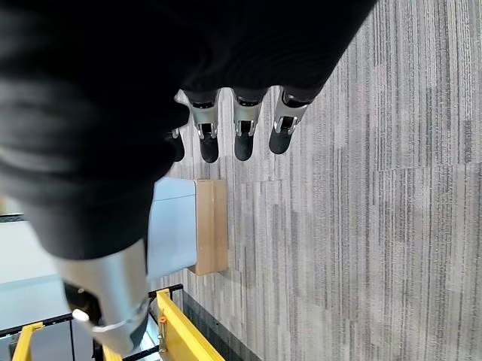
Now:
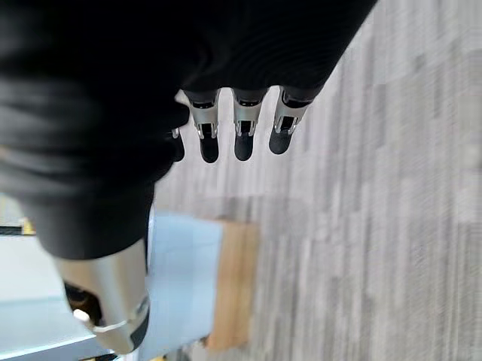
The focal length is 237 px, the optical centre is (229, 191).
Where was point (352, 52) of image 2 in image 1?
hidden
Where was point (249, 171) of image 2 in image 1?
hidden
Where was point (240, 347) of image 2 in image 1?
[222, 272]
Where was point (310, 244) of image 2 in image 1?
[259, 185]
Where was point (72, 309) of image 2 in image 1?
on the gripper
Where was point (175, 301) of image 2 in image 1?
[164, 238]
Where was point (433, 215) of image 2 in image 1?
[323, 146]
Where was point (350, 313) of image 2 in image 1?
[285, 226]
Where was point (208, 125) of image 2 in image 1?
on the gripper
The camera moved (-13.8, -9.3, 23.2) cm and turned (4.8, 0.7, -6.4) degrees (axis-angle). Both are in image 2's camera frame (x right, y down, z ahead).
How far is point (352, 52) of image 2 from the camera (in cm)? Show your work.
In image 1: hidden, so can't triangulate
Estimated depth ≈ 64.0 cm
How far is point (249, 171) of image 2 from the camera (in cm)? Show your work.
In image 1: hidden, so can't triangulate
Estimated depth ≈ 94.8 cm
